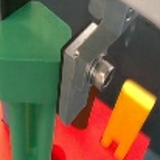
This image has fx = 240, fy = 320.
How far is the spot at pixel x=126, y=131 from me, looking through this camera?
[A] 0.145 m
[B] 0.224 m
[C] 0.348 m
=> [C]
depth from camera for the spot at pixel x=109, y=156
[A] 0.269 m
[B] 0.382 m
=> [B]
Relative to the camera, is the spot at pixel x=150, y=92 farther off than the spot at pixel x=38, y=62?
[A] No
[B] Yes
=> [B]
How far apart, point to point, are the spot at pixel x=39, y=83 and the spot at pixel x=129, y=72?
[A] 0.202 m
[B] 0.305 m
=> [B]
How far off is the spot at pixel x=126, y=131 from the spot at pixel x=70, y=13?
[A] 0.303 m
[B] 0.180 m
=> [B]
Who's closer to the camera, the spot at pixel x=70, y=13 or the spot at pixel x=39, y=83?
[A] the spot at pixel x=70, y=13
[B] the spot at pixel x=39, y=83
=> [B]
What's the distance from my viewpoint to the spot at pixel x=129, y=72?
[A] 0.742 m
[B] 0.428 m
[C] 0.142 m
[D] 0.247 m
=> [B]
